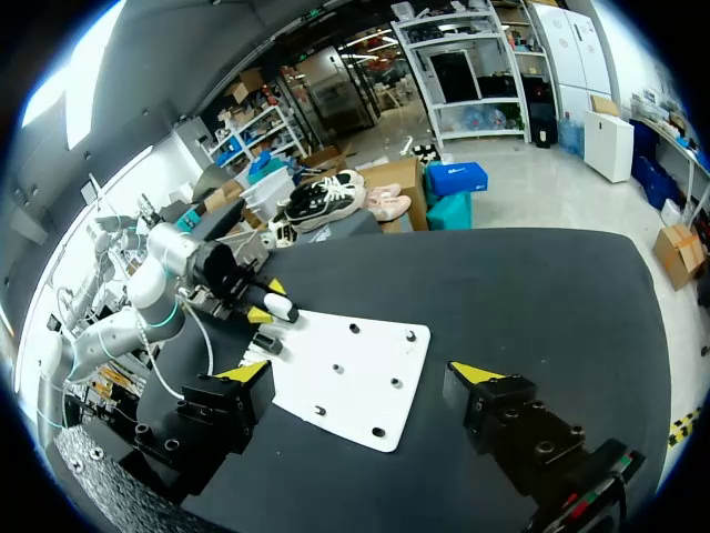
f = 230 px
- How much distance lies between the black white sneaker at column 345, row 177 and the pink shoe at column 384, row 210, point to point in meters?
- 0.199m
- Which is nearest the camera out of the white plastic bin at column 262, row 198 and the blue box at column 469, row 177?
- the blue box
